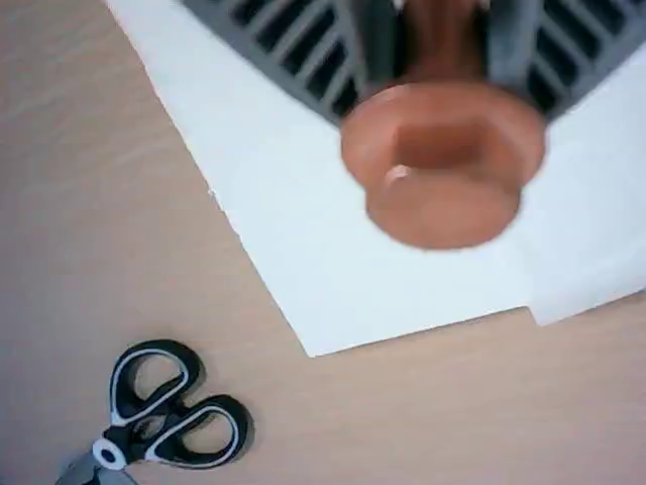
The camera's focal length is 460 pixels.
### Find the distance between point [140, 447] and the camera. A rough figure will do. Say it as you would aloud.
Ten inches.

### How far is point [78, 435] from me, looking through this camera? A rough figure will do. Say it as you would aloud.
Eleven inches.

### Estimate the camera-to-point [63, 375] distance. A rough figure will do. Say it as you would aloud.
Eleven inches.

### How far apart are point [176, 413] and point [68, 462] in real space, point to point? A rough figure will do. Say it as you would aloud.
Three inches.

